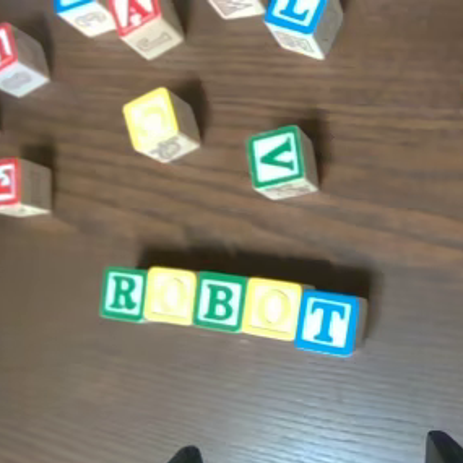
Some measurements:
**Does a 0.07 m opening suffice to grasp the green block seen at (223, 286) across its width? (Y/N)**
Y

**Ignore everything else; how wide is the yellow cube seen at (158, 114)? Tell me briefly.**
It measures about 0.039 m.

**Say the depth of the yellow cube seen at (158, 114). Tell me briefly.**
Around 0.301 m.

